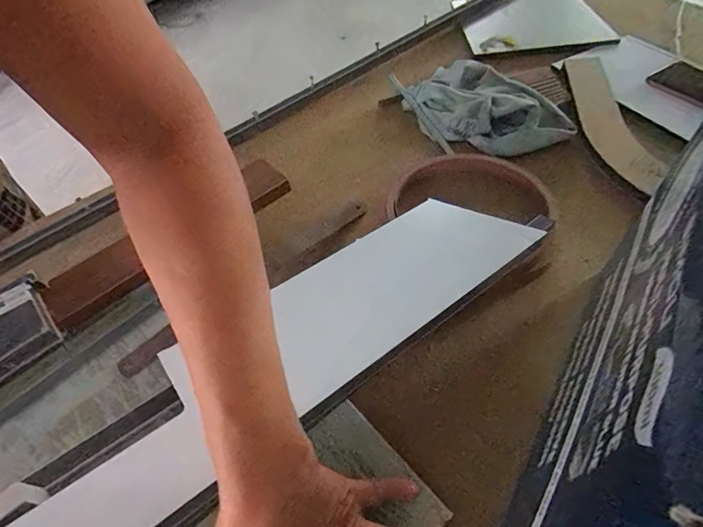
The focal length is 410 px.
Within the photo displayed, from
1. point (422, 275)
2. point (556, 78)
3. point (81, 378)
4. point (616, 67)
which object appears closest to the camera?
point (81, 378)

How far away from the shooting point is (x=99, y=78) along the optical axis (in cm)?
21.9

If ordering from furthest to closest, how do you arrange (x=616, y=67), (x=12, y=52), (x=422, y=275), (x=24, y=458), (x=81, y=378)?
1. (x=616, y=67)
2. (x=422, y=275)
3. (x=81, y=378)
4. (x=24, y=458)
5. (x=12, y=52)

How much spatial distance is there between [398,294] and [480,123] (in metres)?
0.255

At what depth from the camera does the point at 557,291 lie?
0.401m

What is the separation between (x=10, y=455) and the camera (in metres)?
0.311

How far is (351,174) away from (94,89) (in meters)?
0.373

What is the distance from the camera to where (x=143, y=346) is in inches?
14.47

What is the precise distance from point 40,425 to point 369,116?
533 mm

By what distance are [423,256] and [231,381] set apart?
0.289m

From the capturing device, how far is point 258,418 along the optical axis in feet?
0.737

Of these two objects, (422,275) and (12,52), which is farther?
(422,275)

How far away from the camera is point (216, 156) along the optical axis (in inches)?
9.67

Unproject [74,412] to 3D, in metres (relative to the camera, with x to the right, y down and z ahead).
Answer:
(-0.223, 0.120, 0.332)

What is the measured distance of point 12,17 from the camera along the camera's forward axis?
0.660 ft

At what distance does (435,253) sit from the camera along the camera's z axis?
45.5 cm

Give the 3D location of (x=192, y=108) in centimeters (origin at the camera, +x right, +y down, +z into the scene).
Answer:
(-9.4, -9.2, 24.5)

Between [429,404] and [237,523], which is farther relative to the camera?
[429,404]

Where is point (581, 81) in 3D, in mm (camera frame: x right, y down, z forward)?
(330, -261, 591)

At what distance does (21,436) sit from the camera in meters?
0.318

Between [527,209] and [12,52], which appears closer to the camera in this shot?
[12,52]

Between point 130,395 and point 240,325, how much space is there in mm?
177

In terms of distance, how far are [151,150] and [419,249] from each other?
30.3 cm
